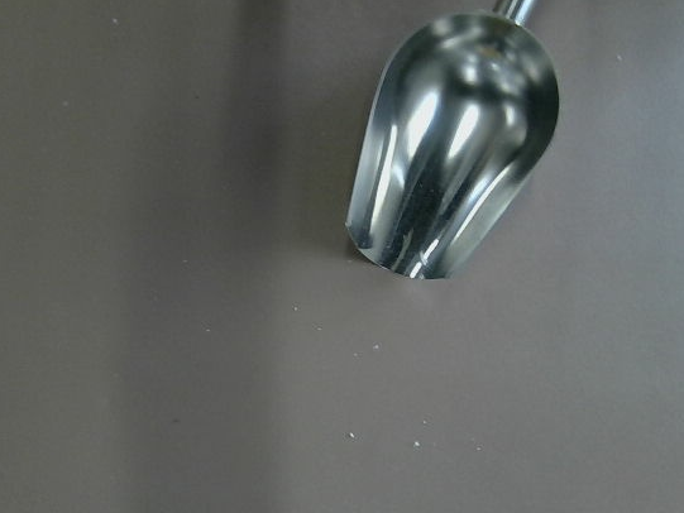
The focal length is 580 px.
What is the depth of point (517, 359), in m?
0.356
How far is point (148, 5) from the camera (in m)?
0.345
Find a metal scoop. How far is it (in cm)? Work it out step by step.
Pixel: (463, 115)
Edges: (419, 277), (493, 10)
Size in the image = sqrt((493 - 419)^2 + (277 - 10)^2) = 277 px
Physical size ≈ 15.1 cm
Distance from the camera = focal length * physical size / size in the image = 580 * 15.1 / 277 = 31.6 cm
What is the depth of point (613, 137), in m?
0.351
